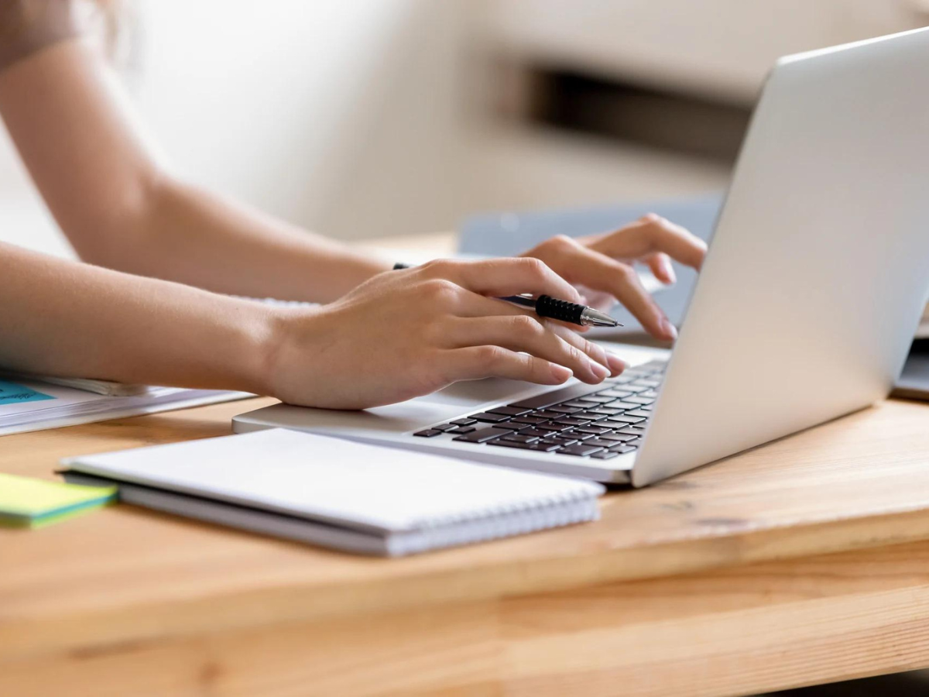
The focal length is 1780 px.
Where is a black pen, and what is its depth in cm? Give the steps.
Pixel: (553, 308)
Edge pixels: (394, 266), (621, 325)
Size in the image = √((621 - 394)² + (325 - 266)²) = 235 px
True size ≈ 11.1 cm
Distance = focal length · true size / size in the image = 1780 · 11.1 / 235 = 84.1 cm
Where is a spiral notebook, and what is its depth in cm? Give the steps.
Pixel: (337, 492)
Edge pixels: (66, 470), (594, 511)
Size in the image = √((594 - 66)² + (511 - 470)²) = 530 px
True size ≈ 20.8 cm
Distance = focal length · true size / size in the image = 1780 · 20.8 / 530 = 69.9 cm
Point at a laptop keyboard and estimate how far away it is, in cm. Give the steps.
Pixel: (568, 418)
Edge pixels: (414, 435), (652, 403)
Size in the image = √((652 - 414)² + (435 - 403)²) = 240 px
True size ≈ 11.0 cm
Distance = focal length · true size / size in the image = 1780 · 11.0 / 240 = 81.6 cm
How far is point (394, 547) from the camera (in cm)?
66.3
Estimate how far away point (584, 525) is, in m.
0.699
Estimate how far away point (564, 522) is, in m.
0.697
